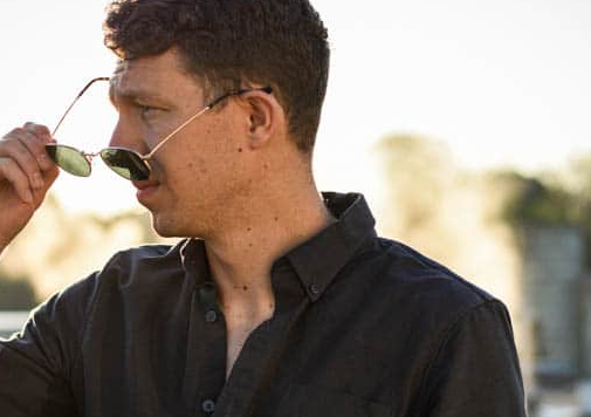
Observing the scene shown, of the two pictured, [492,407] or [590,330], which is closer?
[492,407]

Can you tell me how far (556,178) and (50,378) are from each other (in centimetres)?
4696

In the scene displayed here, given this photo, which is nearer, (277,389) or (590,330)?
(277,389)

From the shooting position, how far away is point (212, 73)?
2.26m

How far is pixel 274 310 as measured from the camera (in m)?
2.26

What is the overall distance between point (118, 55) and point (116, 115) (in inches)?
4.4

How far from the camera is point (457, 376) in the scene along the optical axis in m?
2.02

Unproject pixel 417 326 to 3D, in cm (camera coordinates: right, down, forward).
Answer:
(21, 20, 211)

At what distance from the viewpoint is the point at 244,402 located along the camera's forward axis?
2126mm

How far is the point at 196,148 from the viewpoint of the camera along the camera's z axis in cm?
226

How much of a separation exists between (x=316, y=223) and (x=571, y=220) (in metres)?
43.5

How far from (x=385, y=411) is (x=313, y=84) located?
2.17ft

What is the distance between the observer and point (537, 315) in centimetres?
1994

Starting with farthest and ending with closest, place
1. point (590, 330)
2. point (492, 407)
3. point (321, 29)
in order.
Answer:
point (590, 330) → point (321, 29) → point (492, 407)

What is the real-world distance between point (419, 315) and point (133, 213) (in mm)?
17422

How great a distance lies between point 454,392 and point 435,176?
40.9 m

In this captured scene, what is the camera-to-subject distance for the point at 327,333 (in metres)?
2.19

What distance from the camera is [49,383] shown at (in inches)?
94.8

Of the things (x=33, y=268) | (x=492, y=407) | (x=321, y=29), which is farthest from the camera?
(x=33, y=268)

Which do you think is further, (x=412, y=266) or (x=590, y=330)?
(x=590, y=330)

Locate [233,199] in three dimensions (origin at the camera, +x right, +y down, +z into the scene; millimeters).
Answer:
(-114, -16, 2288)

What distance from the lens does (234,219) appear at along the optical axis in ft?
7.58

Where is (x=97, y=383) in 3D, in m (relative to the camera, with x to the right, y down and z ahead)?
(-0.37, 0.33, 2.31)
